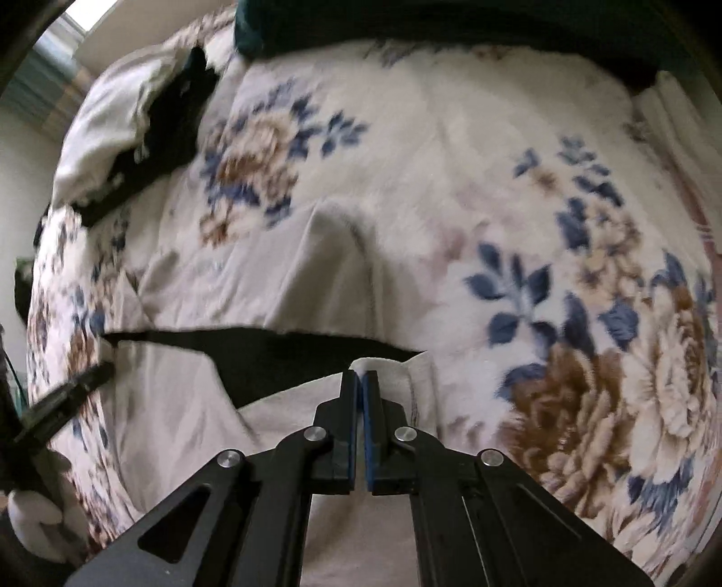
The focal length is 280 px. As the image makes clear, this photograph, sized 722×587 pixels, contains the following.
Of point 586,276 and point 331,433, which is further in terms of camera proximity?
point 586,276

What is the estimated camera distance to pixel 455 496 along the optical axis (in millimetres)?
52

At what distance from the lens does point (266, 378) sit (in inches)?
7.63

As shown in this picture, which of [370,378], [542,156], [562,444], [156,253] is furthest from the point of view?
[156,253]

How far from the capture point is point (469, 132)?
8.27 inches

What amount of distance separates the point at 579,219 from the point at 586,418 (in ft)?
0.545

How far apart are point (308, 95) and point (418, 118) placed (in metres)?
0.139

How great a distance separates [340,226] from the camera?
153 mm

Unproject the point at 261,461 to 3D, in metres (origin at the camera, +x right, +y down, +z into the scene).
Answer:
(-0.028, 0.045, 0.068)

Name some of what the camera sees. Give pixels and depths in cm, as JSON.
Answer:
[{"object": "cream-white cotton garment", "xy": [252, 280], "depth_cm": 22.4}]

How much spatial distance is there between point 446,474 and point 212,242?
0.275 meters

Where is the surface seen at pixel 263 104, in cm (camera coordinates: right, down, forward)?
(-12.2, -25.7, 27.1)

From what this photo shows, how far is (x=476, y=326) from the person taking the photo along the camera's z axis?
184 millimetres

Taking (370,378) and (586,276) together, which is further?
(586,276)

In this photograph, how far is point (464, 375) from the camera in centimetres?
17.9

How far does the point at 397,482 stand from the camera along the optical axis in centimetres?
6.5

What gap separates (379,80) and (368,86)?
0.056 ft

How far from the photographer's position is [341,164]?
0.229m
